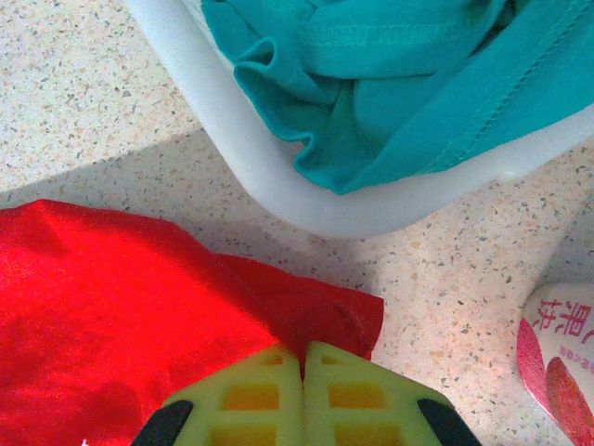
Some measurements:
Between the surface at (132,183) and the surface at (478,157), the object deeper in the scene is the surface at (132,183).
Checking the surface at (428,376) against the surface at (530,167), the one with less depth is the surface at (530,167).
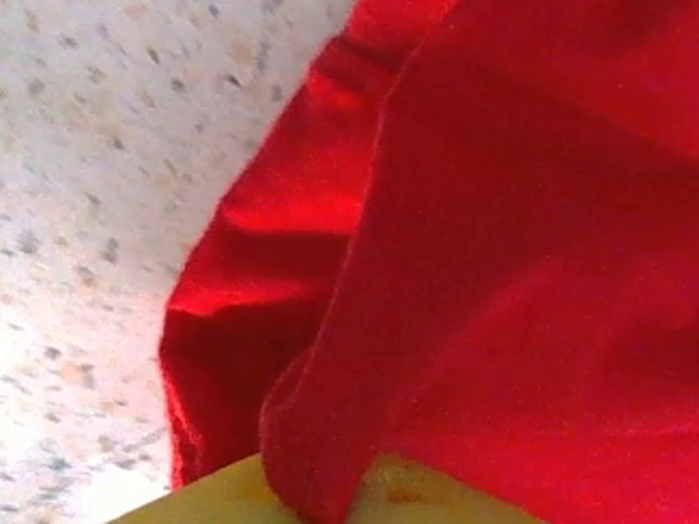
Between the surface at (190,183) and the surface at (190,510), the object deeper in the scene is the surface at (190,183).
